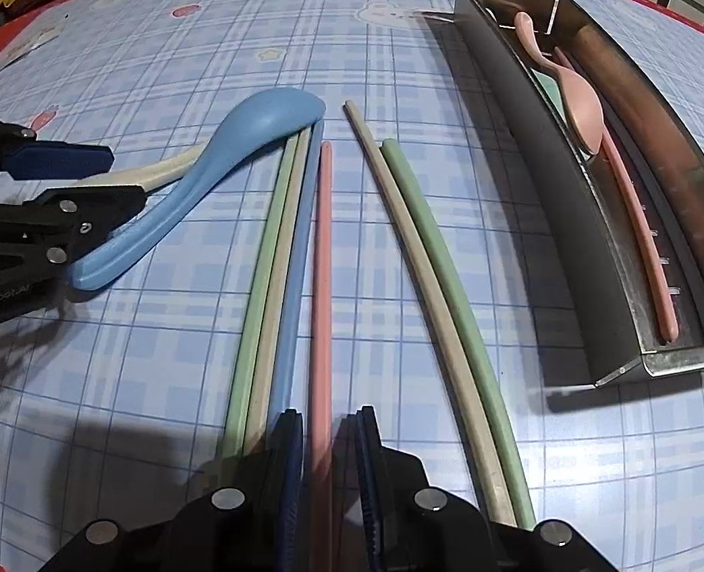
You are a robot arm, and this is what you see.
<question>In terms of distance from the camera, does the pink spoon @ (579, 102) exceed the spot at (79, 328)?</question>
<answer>Yes.</answer>
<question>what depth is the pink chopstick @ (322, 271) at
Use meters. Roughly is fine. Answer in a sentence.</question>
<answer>The estimated depth of the pink chopstick @ (322, 271) from the camera is 0.15m.</answer>
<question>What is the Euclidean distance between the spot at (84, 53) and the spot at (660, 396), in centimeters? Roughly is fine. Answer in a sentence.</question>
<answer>The spot at (660, 396) lies at a distance from the spot at (84, 53) of about 47cm.</answer>
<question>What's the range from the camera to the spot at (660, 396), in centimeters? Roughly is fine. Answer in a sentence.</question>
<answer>The estimated depth of the spot at (660, 396) from the camera is 13cm.</answer>
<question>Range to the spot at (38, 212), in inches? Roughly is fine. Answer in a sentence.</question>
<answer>The distance from the camera to the spot at (38, 212) is 4in.</answer>
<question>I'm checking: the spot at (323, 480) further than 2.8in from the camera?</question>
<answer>Yes.</answer>
